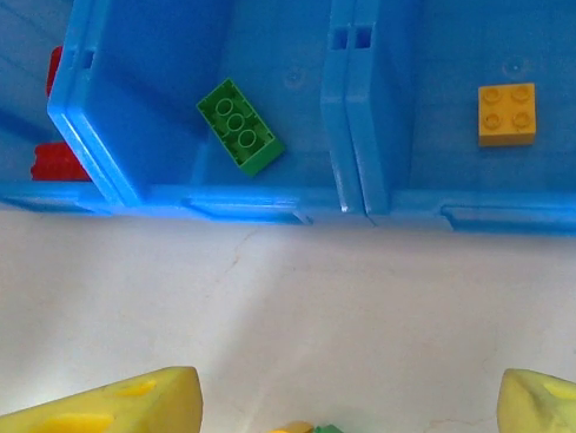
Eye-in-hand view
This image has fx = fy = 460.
### If this photo were mirrored horizontally, on which side of the gripper would the orange-yellow brick at (508, 116) appear, right or left? Return JSON.
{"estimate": "left"}

### Looking at a see-through print of this image from the printed side, is the green brick at (242, 124) to the right or left of the orange-yellow brick at (508, 116)? Return JSON.
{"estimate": "left"}

